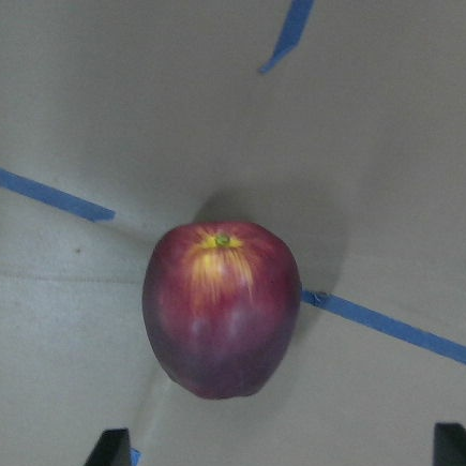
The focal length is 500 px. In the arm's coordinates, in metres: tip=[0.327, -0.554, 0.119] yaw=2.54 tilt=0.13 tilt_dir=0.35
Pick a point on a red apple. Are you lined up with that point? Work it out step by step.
Red apple: at (222, 289)
Spot straight below the gripper: (279, 353)
Offset right in the image ≈ -0.024 m
Offset up in the image ≈ 0.033 m
Image right, in the arm's axes = (cos(yaw), sin(yaw)) = (cos(2.54), sin(2.54)) = (-0.824, 0.566)
Image up, in the arm's axes = (-sin(yaw), cos(yaw)) = (-0.566, -0.824)
Move = offset right * image right + offset up * image up = -0.024 * (-0.824, 0.566) + 0.033 * (-0.566, -0.824) = (0.001, -0.041) m
New position = tip + move = (0.327, -0.554) + (0.001, -0.041) = (0.328, -0.595) m
Length of the move = sqrt(0.001^2 + (-0.041)^2) = 0.041 m
Lined up (within 0.02 m)? 0.041 >= 0.02, so no
